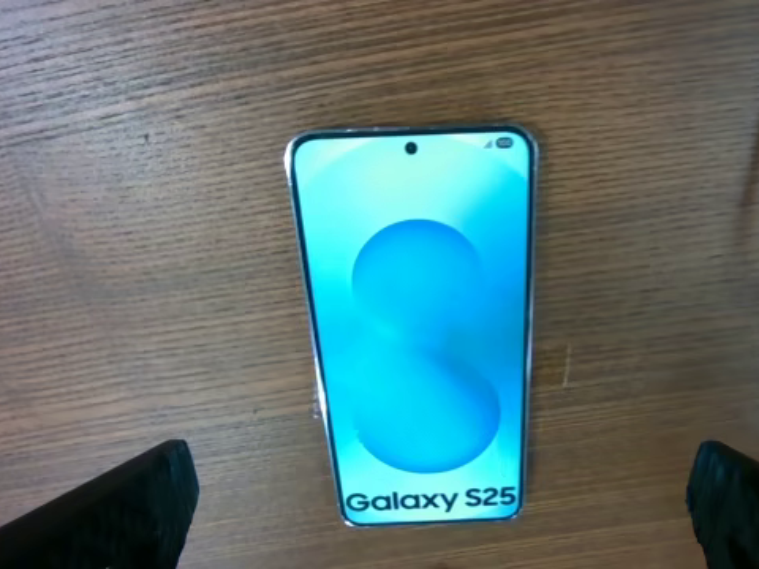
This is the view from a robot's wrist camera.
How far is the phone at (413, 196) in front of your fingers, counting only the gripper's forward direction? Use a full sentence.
Looking down the gripper's axis, the fingertips are behind the phone at (413, 196) by 3.0in.

